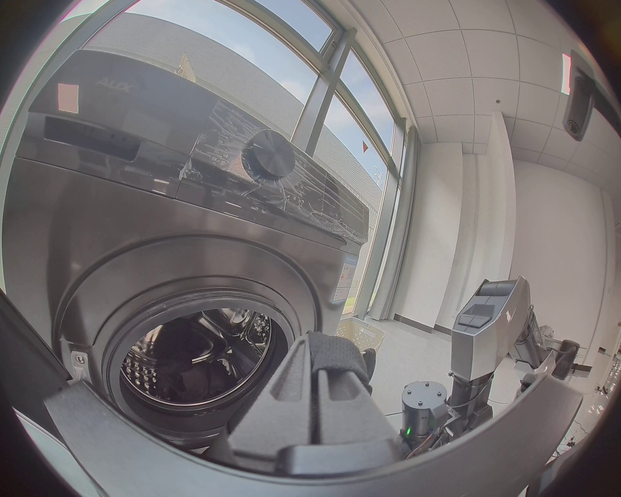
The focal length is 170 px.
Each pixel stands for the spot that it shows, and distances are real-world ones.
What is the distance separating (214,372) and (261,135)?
0.54 metres

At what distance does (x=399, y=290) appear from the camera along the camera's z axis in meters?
2.16

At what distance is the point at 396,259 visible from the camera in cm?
201.4

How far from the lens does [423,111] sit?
62.04 inches

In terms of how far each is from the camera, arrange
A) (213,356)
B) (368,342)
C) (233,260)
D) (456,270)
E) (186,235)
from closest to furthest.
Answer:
1. (186,235)
2. (233,260)
3. (213,356)
4. (368,342)
5. (456,270)

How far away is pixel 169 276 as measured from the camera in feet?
0.46

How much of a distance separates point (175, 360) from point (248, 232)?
49.4 centimetres

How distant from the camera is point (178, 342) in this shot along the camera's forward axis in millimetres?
380

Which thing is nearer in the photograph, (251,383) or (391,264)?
(251,383)

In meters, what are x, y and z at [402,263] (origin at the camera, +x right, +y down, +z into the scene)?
(1.281, 0.216, 2.165)

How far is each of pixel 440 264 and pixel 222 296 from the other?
2484 millimetres

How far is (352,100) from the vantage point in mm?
1143

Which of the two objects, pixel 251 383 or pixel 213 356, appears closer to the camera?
pixel 251 383

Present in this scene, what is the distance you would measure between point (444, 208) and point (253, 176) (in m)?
2.59

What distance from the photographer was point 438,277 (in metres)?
1.87

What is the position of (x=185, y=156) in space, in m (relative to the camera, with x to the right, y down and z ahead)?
(-0.109, -0.081, 0.114)

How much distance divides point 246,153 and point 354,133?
1.61 metres

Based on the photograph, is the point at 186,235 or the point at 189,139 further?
the point at 186,235

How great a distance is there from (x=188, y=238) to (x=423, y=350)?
200.8 centimetres

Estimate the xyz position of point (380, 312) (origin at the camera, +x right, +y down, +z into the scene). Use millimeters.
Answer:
(922, 851, 2042)

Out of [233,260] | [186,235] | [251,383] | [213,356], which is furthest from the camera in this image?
[213,356]

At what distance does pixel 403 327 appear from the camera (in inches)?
75.30

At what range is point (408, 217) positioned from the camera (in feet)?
6.70
